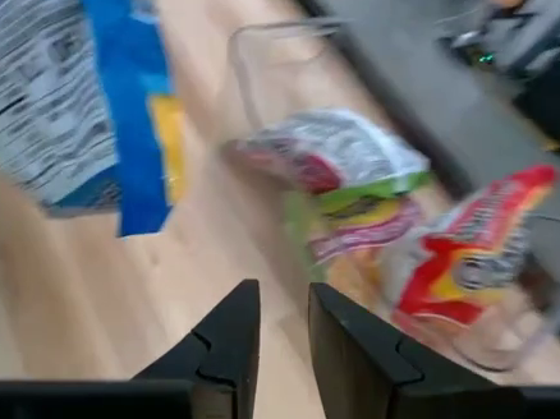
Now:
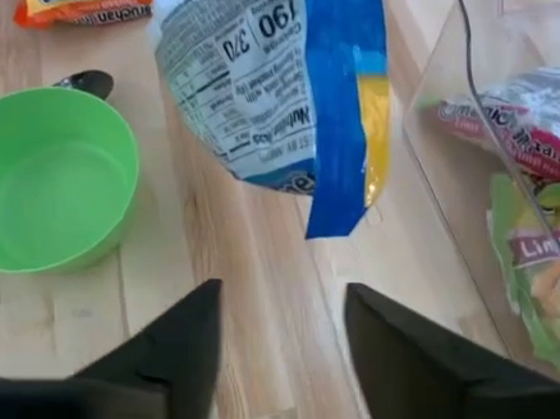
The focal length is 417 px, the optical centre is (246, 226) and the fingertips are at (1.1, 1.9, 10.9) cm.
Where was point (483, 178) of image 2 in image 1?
[277, 198]
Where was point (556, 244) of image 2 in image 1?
[337, 241]
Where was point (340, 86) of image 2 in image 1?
[134, 99]
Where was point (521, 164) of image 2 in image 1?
[302, 182]
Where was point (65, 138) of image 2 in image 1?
out of view
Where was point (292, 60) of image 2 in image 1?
[88, 80]
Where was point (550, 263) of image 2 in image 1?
[336, 258]
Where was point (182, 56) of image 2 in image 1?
out of view
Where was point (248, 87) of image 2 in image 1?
[48, 108]
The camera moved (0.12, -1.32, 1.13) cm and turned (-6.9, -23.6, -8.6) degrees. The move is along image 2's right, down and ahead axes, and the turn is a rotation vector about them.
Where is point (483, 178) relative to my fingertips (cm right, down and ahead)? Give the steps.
Same point in image 1: (277, 198)
Lens distortion: small, but the parallax is too slight for a reliable depth
Depth by eye ≈ 28.2 cm
Right of the camera ≈ 16.2 cm
Down from the camera ≈ -3.3 cm
Offset = (right, down, depth) − fingertips = (16.2, -3.3, 28.2) − (1.1, 1.9, 10.9) = (15.1, -5.2, 17.3) cm
Would the fingertips close on that exact spot? no
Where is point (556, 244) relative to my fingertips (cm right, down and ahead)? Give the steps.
Same point in image 1: (337, 241)
Lens distortion: small
Corrected for the turn = (337, 241) rotated by (6.9, 23.6, 8.6) degrees = (547, 219)
Disparity in y = 219 − 244 = -25 px
Pixels from centre = 219 − 226 = -7 px
Depth = (focal length × move down − pixels from centre × move ahead) ÷ disparity = (417 × (-1.32) − (-7) × 1.13) ÷ (-25) = (-550.44 − (-7.91)) ÷ (-25) = -542.53 ÷ (-25) = 21.7 cm
Right of the camera ≈ 16.3 cm
Down from the camera ≈ 1.0 cm
Offset = (right, down, depth) − fingertips = (16.3, 1.0, 21.7) − (1.1, 1.9, 10.9) = (15.2, -0.9, 10.8) cm
Would the fingertips close on that exact spot? no
